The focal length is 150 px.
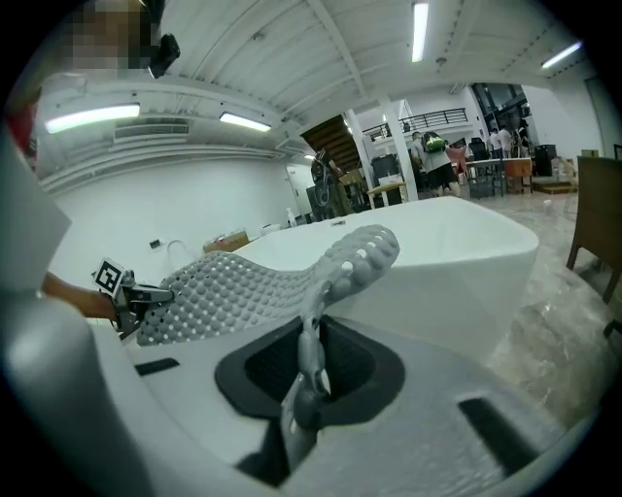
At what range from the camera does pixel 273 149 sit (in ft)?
13.17

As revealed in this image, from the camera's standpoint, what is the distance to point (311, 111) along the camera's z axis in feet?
9.22

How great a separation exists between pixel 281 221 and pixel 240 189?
1612 mm

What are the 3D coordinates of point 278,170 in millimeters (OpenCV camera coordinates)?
(-1165, -2619, 4708)

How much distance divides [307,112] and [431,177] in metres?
3.11

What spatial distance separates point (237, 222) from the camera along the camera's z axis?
3.38 meters

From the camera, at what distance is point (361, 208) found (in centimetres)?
331.9

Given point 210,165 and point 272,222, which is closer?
point 210,165

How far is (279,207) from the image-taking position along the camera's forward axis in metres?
4.65

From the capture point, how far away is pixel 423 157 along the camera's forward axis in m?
1.98

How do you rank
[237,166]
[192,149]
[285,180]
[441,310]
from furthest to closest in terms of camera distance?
[285,180], [237,166], [192,149], [441,310]

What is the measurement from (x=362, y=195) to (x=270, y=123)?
2809mm

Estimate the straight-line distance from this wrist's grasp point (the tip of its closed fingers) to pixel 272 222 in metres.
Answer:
4.47

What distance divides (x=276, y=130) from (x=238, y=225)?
2711mm

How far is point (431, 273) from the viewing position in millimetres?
239

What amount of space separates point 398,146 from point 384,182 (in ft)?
3.18

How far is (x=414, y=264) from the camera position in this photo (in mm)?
255

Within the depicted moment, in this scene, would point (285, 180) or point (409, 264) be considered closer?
point (409, 264)

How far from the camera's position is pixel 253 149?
10.790ft

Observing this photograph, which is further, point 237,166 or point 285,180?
point 285,180

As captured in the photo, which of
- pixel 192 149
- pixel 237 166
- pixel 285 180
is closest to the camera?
pixel 192 149

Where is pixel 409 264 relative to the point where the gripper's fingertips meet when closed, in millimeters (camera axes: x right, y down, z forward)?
(202, -15, 154)

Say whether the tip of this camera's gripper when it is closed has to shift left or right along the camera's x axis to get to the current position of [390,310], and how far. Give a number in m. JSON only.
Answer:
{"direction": "right", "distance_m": 0.184}

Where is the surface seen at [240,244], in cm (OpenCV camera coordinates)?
(-126.1, -2.6, 244.1)

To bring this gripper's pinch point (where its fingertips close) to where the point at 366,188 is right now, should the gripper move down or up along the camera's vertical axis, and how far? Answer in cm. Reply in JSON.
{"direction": "up", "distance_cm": 148.7}

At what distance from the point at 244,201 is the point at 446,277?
4116 millimetres

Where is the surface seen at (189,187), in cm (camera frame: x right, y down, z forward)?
(-257.0, -121.1, 242.2)
